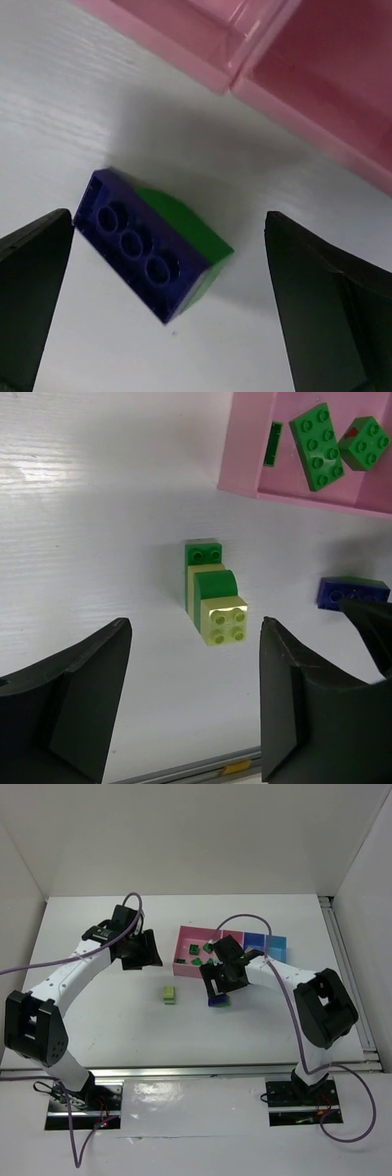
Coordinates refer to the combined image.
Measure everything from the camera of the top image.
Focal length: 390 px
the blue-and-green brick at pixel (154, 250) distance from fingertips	15 millimetres
